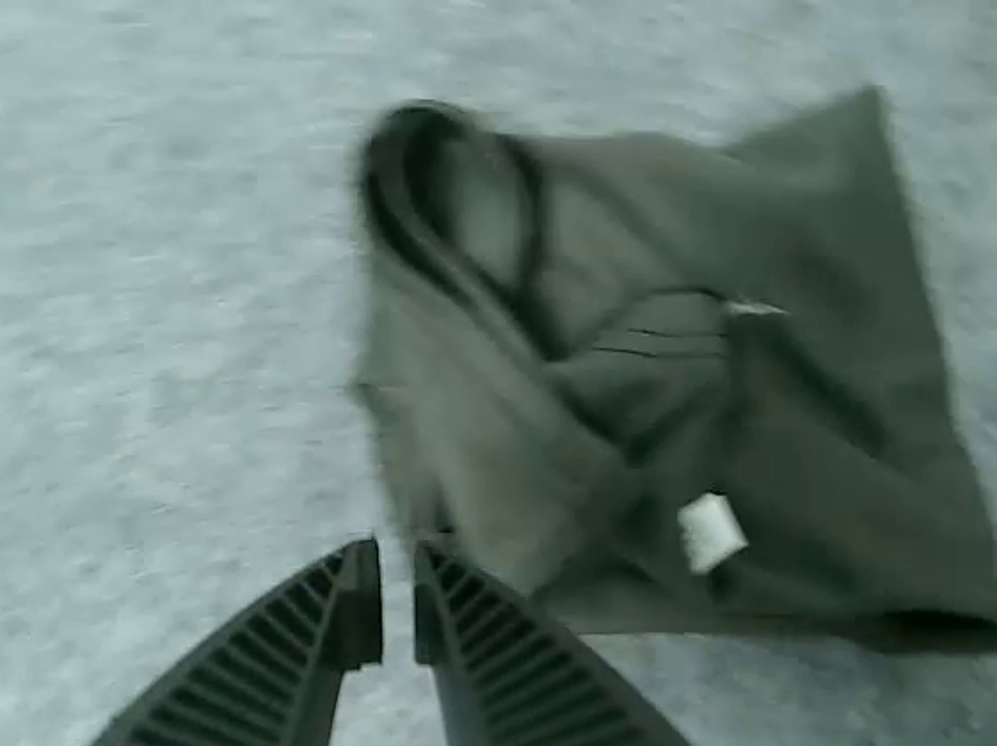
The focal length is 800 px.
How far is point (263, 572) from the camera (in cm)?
26.0
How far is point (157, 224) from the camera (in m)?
0.302
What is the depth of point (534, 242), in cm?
25.0
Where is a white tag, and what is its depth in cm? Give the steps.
Location: (709, 528)
Opposite edges: (693, 504), (723, 562)
Size in pixels = √((723 - 693)² + (562 - 504)²) = 65 px
True size ≈ 1.8 cm
Distance = focal length × true size / size in pixels = 800 × 1.8 / 65 = 22.2 cm
